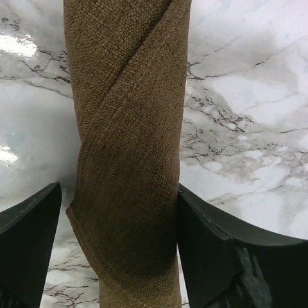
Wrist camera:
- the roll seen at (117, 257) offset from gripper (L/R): right by 0.002 m
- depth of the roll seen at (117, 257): 0.123 m
